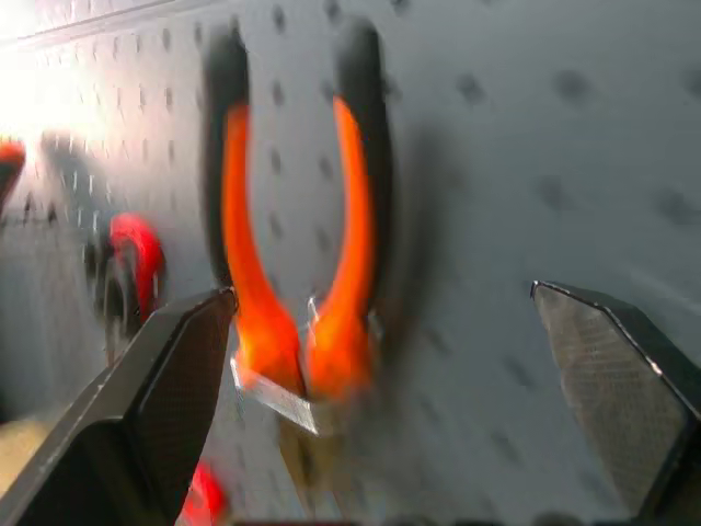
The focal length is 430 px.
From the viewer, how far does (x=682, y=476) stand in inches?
2.50

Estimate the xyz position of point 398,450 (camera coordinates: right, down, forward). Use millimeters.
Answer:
(21, 73, 166)

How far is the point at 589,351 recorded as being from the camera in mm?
80

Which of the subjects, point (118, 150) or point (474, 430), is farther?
point (118, 150)

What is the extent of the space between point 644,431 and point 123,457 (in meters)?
0.08

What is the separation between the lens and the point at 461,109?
12.9cm

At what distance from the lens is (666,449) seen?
63 mm

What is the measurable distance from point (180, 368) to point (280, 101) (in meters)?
0.13

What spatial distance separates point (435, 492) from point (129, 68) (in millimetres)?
257

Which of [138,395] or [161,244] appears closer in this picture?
[138,395]

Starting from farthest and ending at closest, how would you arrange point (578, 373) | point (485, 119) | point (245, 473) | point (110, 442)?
point (245, 473)
point (485, 119)
point (578, 373)
point (110, 442)

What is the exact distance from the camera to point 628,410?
6.9 cm

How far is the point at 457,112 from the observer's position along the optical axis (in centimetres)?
13.0

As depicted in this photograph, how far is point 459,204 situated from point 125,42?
0.696 feet

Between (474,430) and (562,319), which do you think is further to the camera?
(474,430)

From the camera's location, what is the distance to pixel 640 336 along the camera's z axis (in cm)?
7.1

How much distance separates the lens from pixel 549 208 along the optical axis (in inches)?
4.76

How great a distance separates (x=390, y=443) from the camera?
16.7 centimetres

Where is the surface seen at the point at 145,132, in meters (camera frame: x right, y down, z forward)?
(-0.110, -0.072, 0.237)

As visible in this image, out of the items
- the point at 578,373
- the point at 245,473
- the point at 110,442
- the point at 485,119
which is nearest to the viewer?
the point at 110,442

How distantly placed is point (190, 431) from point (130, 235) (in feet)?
0.68

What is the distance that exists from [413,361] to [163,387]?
103mm

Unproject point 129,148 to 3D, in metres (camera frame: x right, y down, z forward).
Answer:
(-0.126, -0.067, 0.251)
